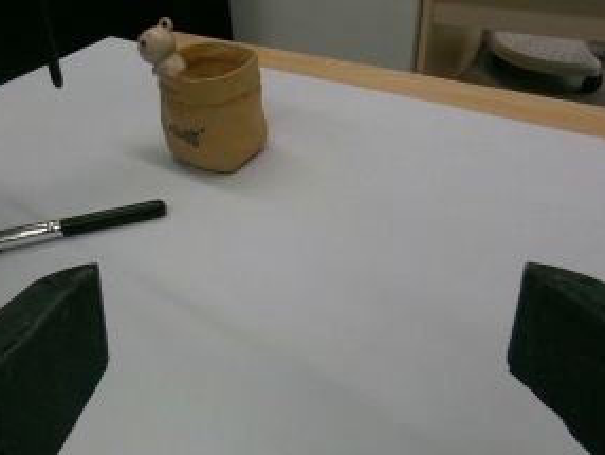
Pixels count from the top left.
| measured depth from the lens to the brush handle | 32 centimetres |
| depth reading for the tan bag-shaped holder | 32 centimetres |
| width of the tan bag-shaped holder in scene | 7 centimetres |
